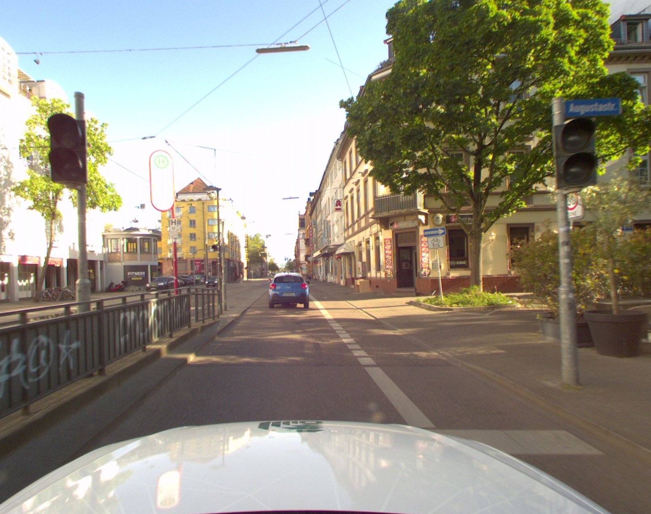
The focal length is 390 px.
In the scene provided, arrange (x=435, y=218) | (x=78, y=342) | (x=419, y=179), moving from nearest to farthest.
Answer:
(x=78, y=342), (x=419, y=179), (x=435, y=218)

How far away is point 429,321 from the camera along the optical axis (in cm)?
1173

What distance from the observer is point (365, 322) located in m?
12.5

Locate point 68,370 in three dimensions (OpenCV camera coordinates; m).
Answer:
(-2.81, 1.22, 3.98)

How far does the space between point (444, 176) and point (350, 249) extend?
55.4 ft

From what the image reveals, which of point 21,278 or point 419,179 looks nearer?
point 419,179

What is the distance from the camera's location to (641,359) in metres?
6.36

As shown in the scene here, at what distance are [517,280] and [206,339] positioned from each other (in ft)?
21.3

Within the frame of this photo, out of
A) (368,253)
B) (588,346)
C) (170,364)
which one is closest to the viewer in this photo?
(170,364)

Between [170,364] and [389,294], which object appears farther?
[389,294]

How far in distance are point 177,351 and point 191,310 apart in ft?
6.98

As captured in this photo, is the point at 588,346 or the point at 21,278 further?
the point at 21,278

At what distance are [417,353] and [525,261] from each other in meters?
2.75

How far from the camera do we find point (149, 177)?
28.1 feet

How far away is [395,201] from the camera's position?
20463 mm

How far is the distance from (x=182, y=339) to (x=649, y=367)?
7587 millimetres

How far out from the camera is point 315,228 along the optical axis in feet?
237

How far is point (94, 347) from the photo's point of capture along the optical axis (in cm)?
448

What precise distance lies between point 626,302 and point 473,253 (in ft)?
30.1

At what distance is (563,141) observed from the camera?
5014 mm

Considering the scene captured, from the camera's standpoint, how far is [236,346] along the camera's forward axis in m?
7.98

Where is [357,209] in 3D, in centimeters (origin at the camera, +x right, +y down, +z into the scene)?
(219, -345, 2977)

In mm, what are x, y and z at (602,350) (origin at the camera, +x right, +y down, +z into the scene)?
(4366, 1487, 6713)
